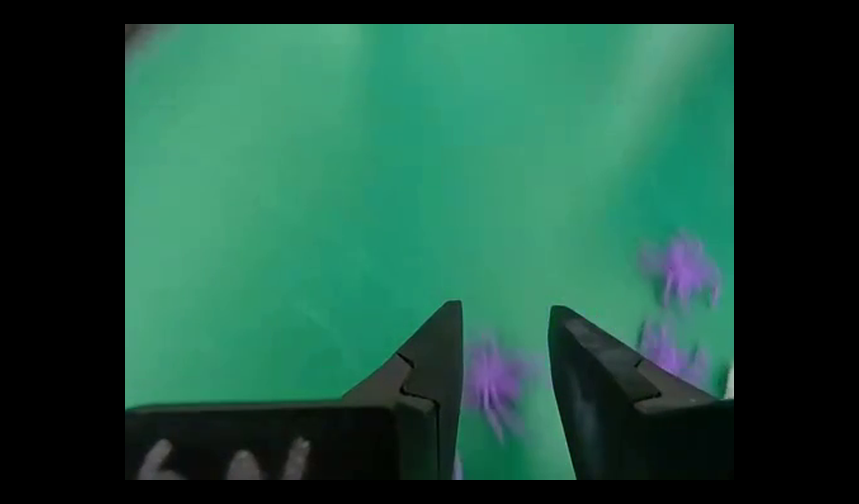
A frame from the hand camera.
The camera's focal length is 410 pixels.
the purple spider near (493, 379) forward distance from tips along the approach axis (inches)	0.8
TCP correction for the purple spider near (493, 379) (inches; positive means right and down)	0.0, 1.3
